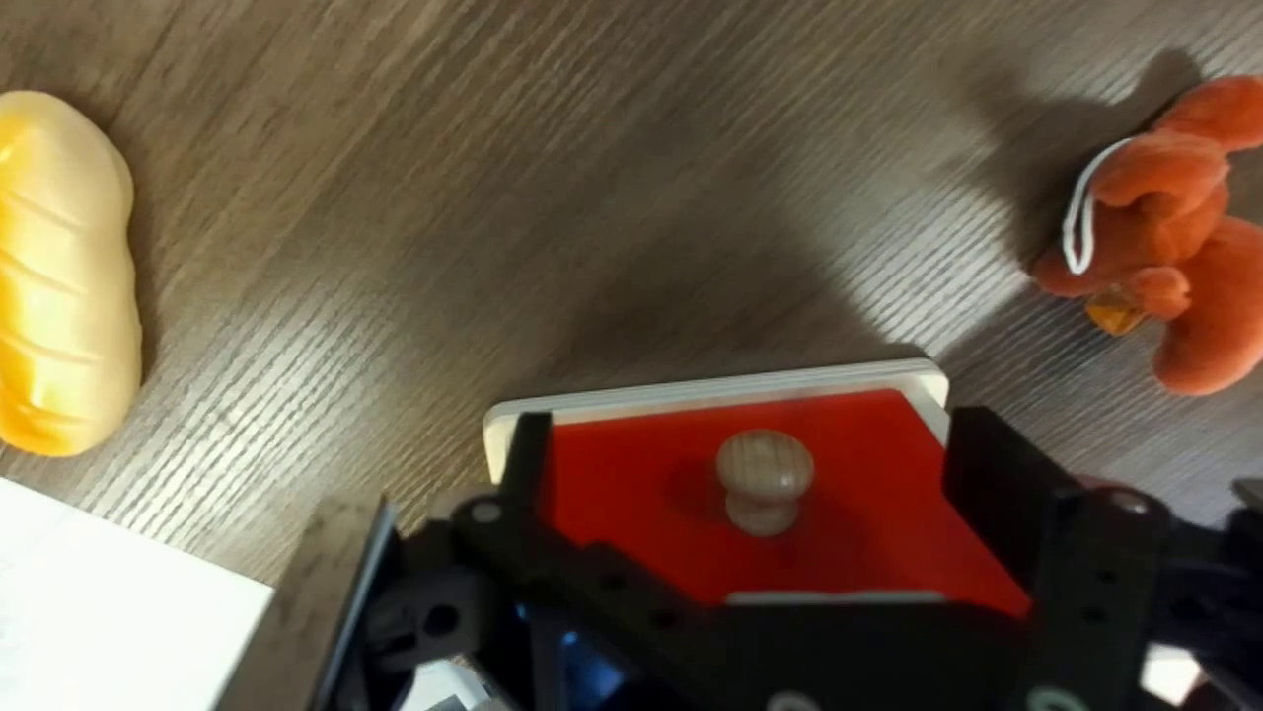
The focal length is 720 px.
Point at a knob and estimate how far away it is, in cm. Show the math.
Location: (765, 468)
Edges: (765, 430), (765, 536)
Span in pixels = 536 - 430 = 106 px
True span: about 2.5 cm
Depth = focal length * true span / span in pixels = 720 * 2.5 / 106 = 17.0 cm
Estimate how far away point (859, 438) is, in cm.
20.2
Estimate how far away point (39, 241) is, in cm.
16.5
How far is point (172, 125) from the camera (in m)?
0.173
